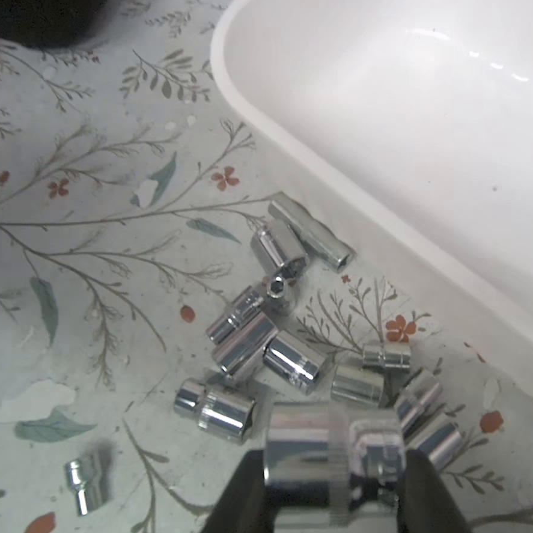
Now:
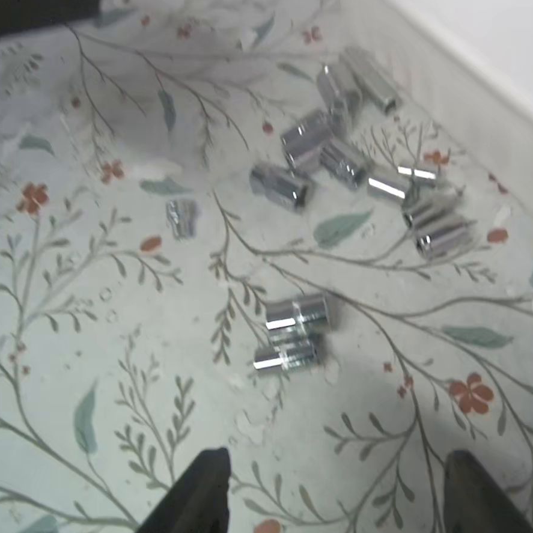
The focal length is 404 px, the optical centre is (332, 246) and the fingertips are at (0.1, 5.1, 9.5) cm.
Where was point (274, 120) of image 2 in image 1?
[194, 301]
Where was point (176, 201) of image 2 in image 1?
[76, 449]
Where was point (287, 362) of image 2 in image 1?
out of view
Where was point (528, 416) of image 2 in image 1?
out of view
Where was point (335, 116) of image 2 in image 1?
[274, 299]
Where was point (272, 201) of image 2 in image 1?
[209, 426]
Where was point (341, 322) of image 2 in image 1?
out of view
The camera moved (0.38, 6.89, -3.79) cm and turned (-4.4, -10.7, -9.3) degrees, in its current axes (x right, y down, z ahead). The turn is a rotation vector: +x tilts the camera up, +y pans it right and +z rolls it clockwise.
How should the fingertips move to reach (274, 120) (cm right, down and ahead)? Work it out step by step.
Same point in image 1: (194, 301)
Lens distortion: small, but non-square pixels can throw off triangulation
Estimated depth ≈ 23.3 cm
Right of the camera ≈ -3.3 cm
Down from the camera ≈ -6.8 cm
From the fingertips = (right, down, depth) - fingertips = (-3.3, -6.8, 23.3) - (0.1, 5.1, 9.5) = (-3.4, -11.9, 13.8) cm
If I closed now, would that point be between the fingertips? no
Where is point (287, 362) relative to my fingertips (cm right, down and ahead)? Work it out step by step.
Same point in image 1: out of view, so can't triangulate
Estimated depth ≈ 17.5 cm
Right of the camera ≈ -1.9 cm
Down from the camera ≈ 4.7 cm
From the fingertips = (right, down, depth) - fingertips = (-1.9, 4.7, 17.5) - (0.1, 5.1, 9.5) = (-2.0, -0.4, 8.0) cm
If I closed now, would that point be between the fingertips? no
